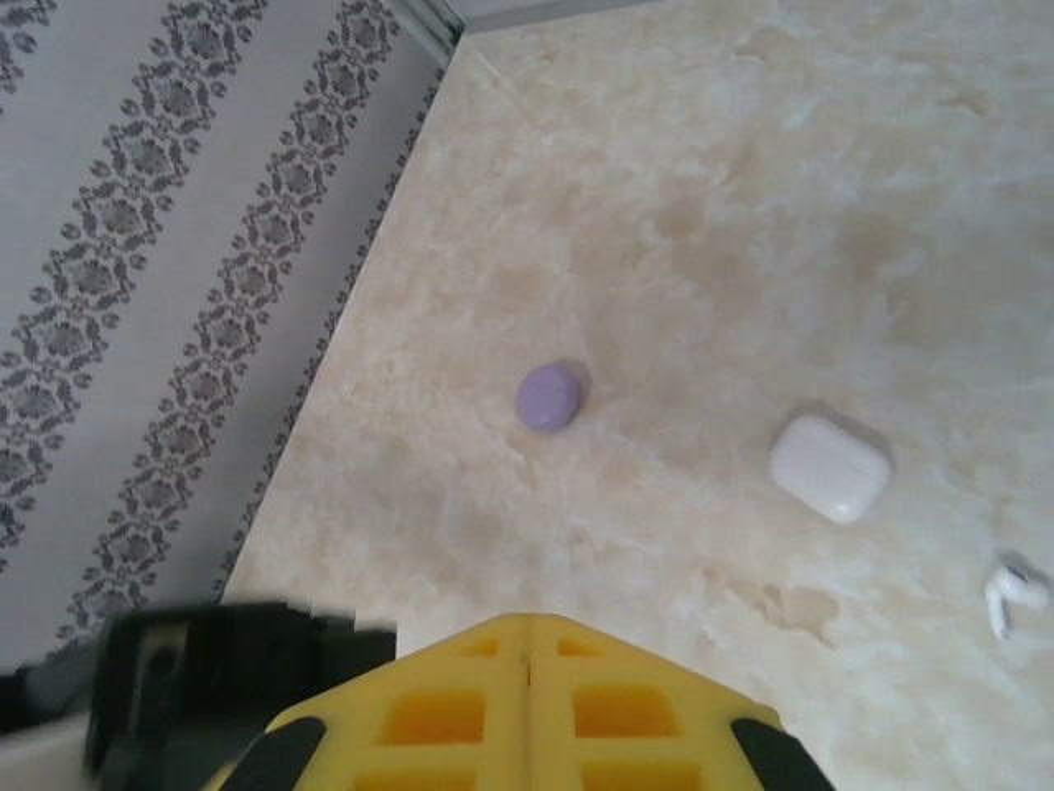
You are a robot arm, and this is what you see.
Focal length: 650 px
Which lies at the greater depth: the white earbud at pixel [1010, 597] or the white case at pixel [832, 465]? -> The white case
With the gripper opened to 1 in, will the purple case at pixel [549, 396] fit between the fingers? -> Nope
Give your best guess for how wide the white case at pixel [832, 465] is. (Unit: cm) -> 5.9 cm
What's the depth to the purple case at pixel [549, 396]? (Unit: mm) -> 466 mm
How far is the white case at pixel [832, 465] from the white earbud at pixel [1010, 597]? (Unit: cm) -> 9.5 cm
